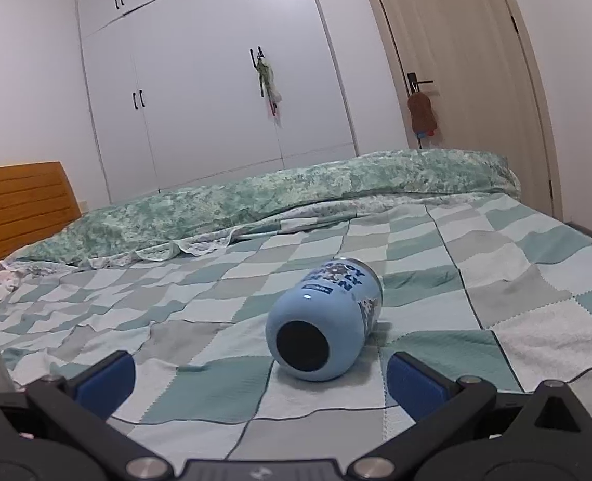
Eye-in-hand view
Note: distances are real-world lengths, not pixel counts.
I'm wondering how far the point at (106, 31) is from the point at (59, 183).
123 centimetres.

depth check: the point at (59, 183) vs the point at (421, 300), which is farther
The point at (59, 183).

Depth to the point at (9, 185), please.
163 centimetres.

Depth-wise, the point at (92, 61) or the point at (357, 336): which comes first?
The point at (357, 336).

